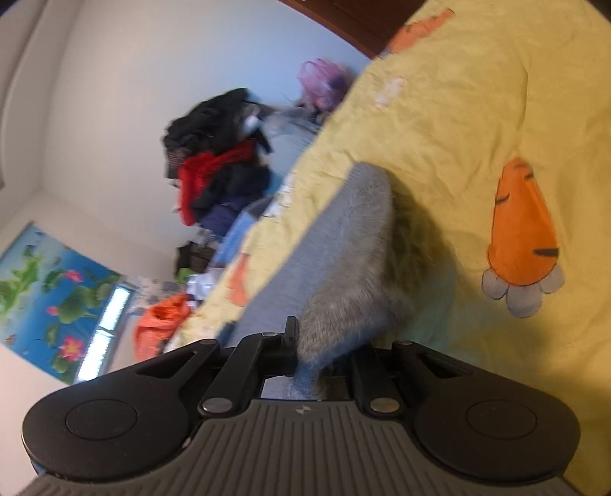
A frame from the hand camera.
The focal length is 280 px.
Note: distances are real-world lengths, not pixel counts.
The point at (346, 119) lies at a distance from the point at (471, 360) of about 39.3 cm.
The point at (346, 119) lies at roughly 40.4 cm from the camera.
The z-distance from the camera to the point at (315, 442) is 4.7 cm.
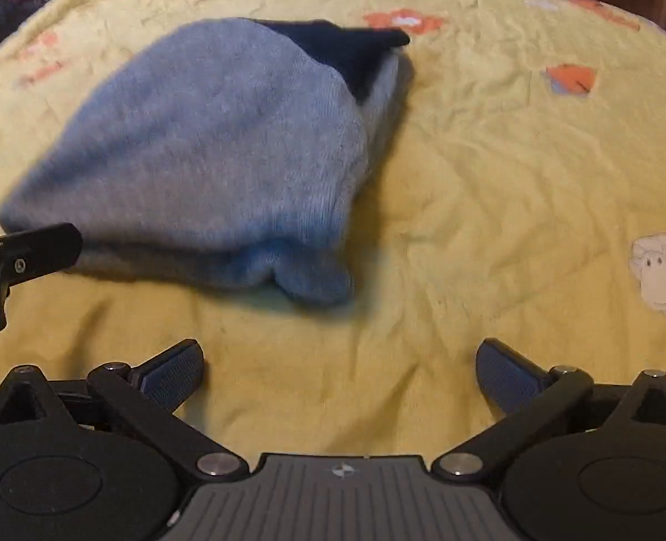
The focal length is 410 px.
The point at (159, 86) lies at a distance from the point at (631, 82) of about 41.5 cm.
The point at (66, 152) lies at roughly 18.4 cm from the camera.
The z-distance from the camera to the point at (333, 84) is 19.2 cm.
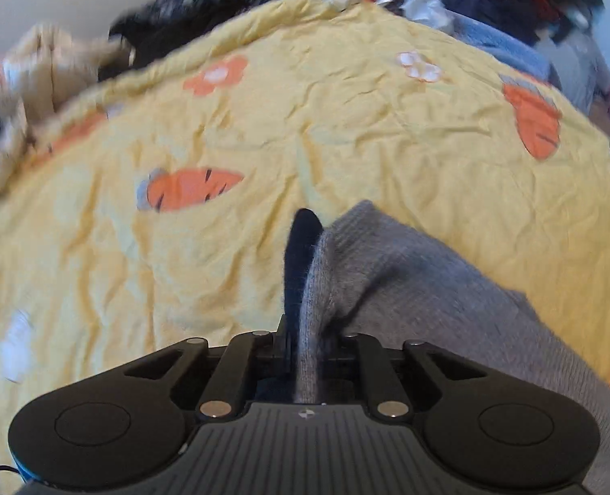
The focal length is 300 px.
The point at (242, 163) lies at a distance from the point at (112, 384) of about 21.3 cm.
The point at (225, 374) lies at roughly 6.9 cm from the camera.
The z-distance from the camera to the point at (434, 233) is 20.0 cm.
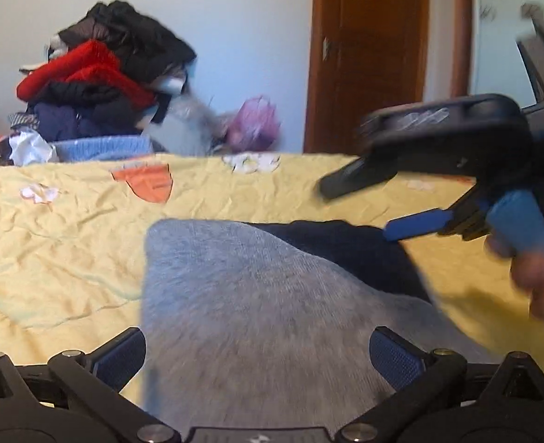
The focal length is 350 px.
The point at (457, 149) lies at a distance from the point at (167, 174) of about 42.8 cm.
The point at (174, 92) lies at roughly 169.5 cm from the camera.
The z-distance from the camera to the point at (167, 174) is 49.7 cm.
